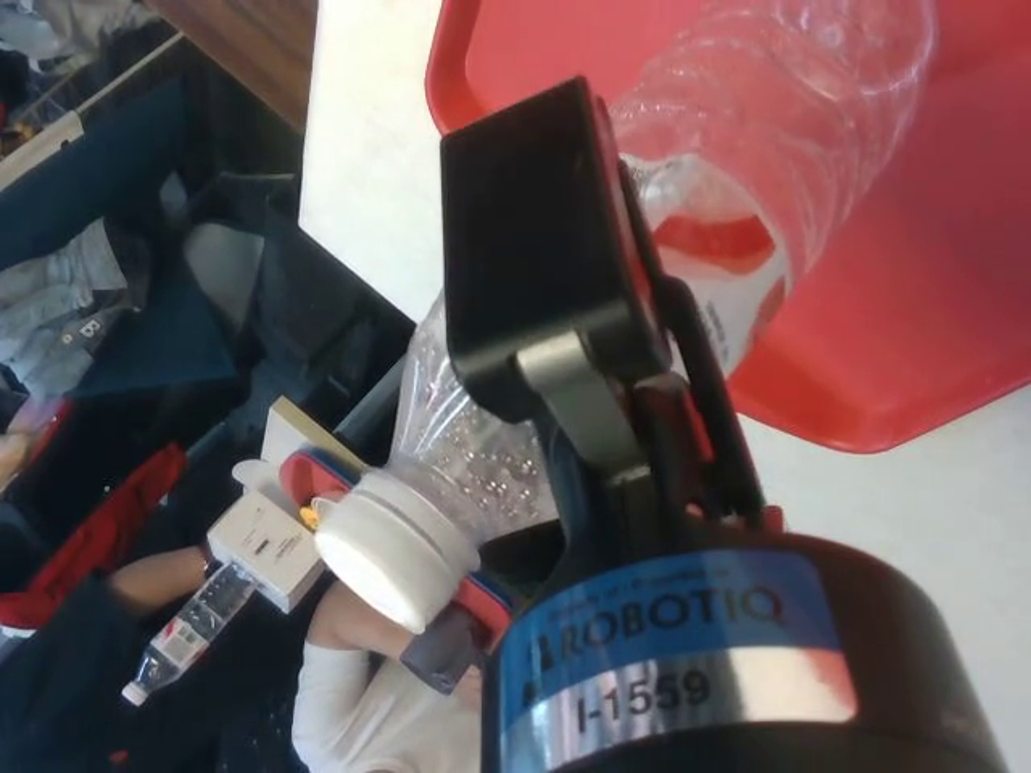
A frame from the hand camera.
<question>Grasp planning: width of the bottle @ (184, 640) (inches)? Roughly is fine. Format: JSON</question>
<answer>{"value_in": 2}</answer>
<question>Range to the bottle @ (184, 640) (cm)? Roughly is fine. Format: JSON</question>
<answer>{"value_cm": 130}</answer>
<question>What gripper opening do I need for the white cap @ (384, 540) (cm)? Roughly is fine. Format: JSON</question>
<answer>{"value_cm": 3}</answer>
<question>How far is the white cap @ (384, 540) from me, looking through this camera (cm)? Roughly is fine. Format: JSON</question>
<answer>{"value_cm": 20}</answer>
